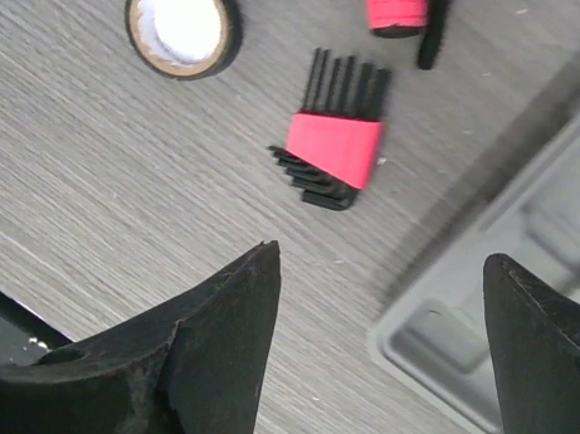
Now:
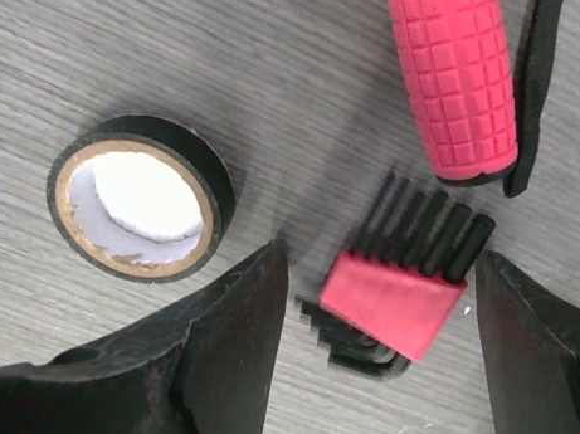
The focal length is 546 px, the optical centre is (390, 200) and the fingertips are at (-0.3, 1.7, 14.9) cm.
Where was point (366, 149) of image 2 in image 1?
[333, 21]
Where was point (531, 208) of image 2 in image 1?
[434, 84]
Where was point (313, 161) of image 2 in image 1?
[298, 23]
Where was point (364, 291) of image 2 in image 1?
[316, 136]
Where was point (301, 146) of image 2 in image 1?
[292, 11]
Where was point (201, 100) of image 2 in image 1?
out of view
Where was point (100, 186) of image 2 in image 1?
[157, 14]
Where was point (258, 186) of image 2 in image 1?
[259, 34]
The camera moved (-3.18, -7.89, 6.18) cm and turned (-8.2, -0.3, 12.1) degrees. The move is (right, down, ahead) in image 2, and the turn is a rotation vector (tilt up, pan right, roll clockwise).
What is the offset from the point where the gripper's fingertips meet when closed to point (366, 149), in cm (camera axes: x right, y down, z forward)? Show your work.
In image 1: (333, 21)
Lens distortion: small
Without the rotation = (333, 21) rotated by (8.2, 0.3, -12.1) degrees = (286, -53)
Disparity in y = -53 − 149 = -202 px
Pixels from centre = -53 − 200 = -253 px
Depth = (focal length × move down − pixels from centre × move ahead) ÷ disparity = (546 × (-7.89) − (-253) × 6.18) ÷ (-202) = (-4307.94 − (-1563.54)) ÷ (-202) = -2744.4 ÷ (-202) = 13.6 cm
Right of the camera = (x − centre x) × depth ÷ focal length = (366 − 390) × 13.6 ÷ 546 = -0.6 cm
Down from the camera = (y − centre y) × depth ÷ focal length = (149 − 200) × 13.6 ÷ 546 = -1.3 cm
Offset = (right, down, depth) − fingertips = (-0.6, -1.3, 13.6) − (-0.3, 1.7, 14.9) = (-0.3, -3.0, -1.3) cm
If I closed now, would that point be between the fingertips? no
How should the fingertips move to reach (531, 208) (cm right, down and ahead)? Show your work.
In image 1: (434, 84)
Lens distortion: small
Without the rotation = (434, 84) rotated by (8.2, 0.3, -12.1) degrees = (404, -8)
Disparity in y = -8 − 208 = -216 px
Pixels from centre = -8 − 200 = -208 px
Depth = (focal length × move down − pixels from centre × move ahead) ÷ disparity = (546 × (-7.89) − (-208) × 6.18) ÷ (-216) = (-4307.94 − (-1285.44)) ÷ (-216) = -3022.5 ÷ (-216) = 14.0 cm
Right of the camera = (x − centre x) × depth ÷ focal length = (531 − 390) × 14.0 ÷ 546 = 3.6 cm
Down from the camera = (y − centre y) × depth ÷ focal length = (208 − 200) × 14.0 ÷ 546 = 0.2 cm
Offset = (right, down, depth) − fingertips = (3.6, 0.2, 14.0) − (-0.3, 1.7, 14.9) = (3.9, -1.5, -0.9) cm
If I closed now, would that point be between the fingertips? maybe
